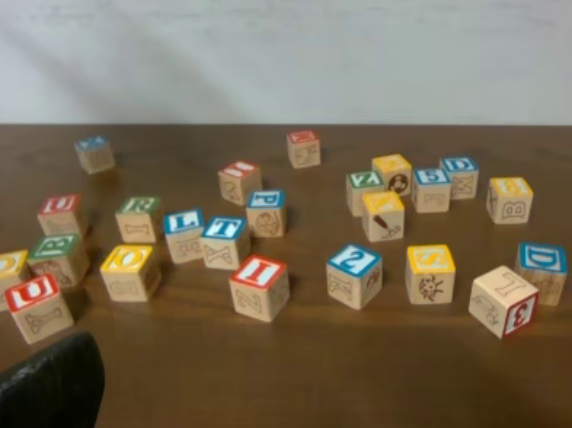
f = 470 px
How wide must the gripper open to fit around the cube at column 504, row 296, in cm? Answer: 4
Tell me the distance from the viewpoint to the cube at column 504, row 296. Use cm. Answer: 30
